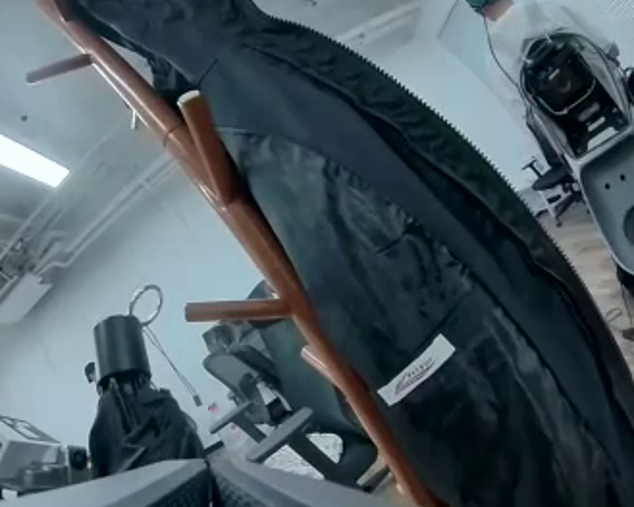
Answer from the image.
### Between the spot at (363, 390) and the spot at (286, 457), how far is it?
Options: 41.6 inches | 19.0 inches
41.6 inches

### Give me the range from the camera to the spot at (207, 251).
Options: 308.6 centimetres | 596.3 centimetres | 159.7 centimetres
308.6 centimetres

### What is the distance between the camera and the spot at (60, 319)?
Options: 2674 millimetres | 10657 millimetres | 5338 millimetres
2674 millimetres

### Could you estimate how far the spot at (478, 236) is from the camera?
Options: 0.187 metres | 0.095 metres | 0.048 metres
0.187 metres

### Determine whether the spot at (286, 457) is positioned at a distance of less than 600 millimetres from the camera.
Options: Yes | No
No

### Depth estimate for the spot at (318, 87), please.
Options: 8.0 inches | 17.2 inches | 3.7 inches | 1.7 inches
8.0 inches

